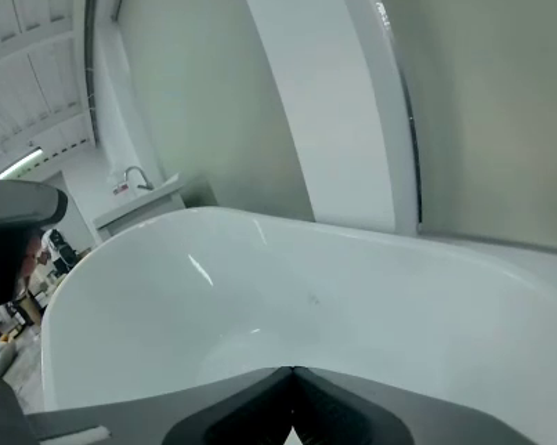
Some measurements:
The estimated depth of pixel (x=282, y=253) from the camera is 57.9 cm.
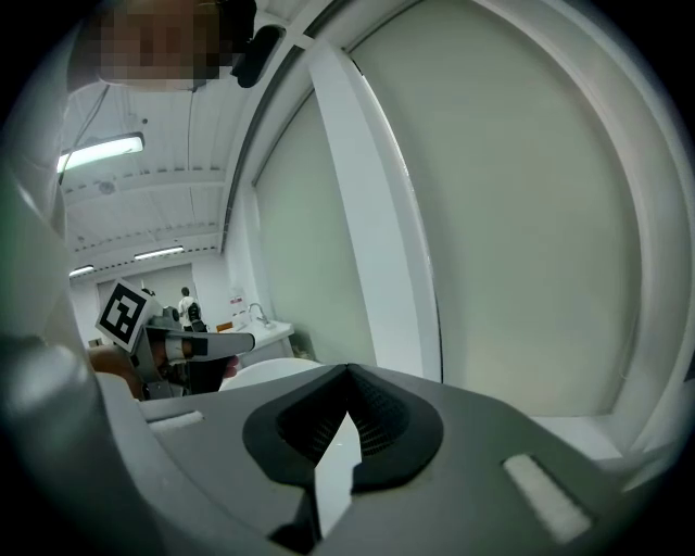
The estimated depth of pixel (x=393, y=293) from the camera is 52.7 cm.
